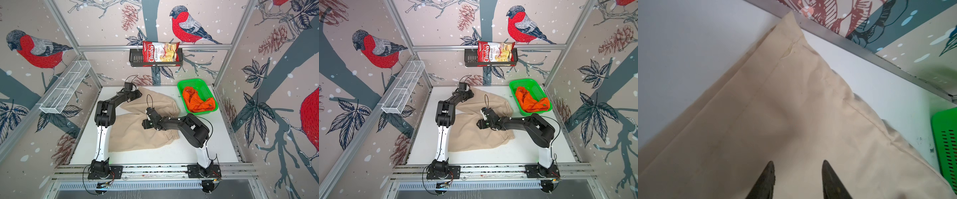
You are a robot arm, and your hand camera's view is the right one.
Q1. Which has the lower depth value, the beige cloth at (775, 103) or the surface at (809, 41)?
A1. The beige cloth at (775, 103)

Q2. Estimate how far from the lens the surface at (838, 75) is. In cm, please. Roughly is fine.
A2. 15 centimeters

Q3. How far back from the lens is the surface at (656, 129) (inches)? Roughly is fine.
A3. 3 inches

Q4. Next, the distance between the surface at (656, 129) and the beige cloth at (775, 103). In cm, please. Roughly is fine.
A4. 8 centimeters

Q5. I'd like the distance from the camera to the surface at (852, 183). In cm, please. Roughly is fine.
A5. 14 centimeters

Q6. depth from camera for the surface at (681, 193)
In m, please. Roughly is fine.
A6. 0.08 meters

